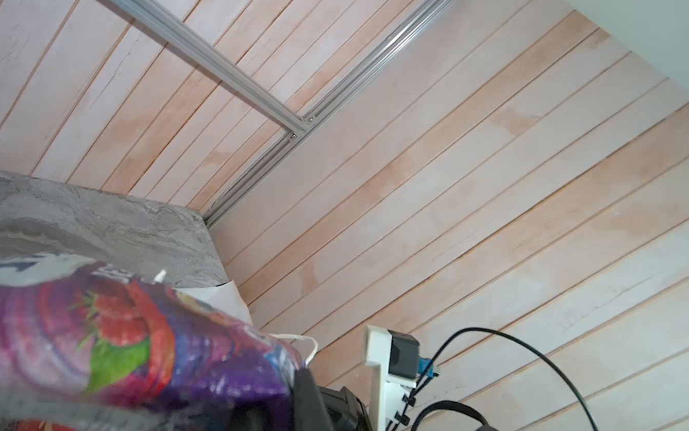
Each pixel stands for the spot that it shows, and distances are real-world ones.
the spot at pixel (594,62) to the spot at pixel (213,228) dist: 94.4 centimetres
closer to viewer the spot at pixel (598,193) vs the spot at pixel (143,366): the spot at pixel (143,366)
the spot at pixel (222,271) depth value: 86.9 centimetres
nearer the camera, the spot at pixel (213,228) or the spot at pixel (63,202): the spot at pixel (63,202)
